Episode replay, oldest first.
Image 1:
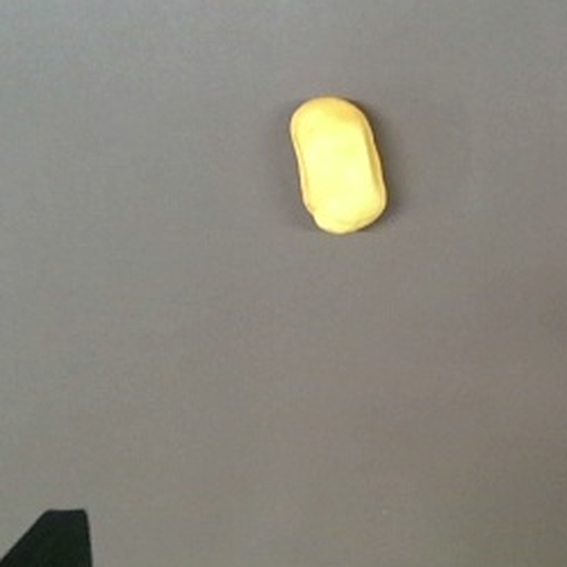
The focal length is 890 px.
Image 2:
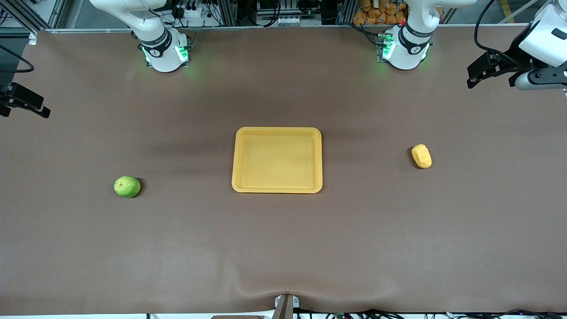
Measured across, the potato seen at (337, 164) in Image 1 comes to 6 centimeters.
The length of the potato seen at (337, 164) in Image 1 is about 9 centimeters.
